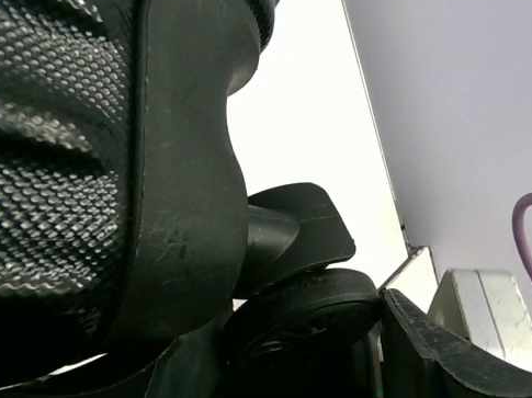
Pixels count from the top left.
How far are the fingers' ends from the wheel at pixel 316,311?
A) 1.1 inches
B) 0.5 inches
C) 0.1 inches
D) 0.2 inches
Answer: A)
